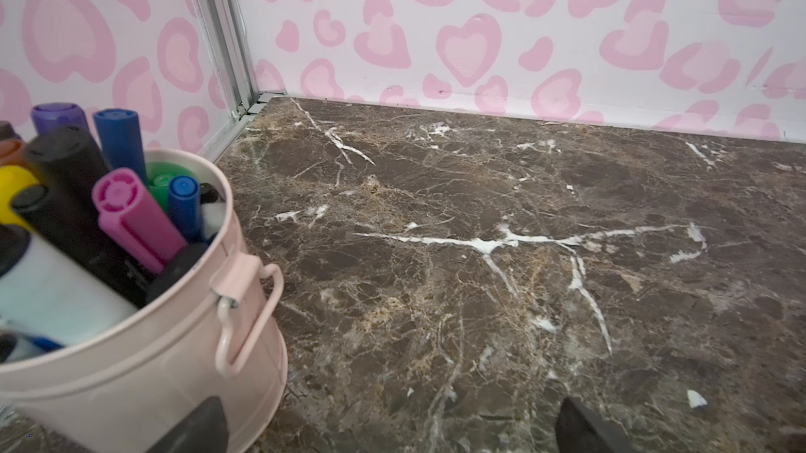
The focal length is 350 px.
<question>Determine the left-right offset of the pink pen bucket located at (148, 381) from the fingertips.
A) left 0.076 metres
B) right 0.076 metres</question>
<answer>A</answer>
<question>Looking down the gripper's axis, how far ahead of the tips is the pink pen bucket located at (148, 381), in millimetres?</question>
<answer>13 millimetres</answer>
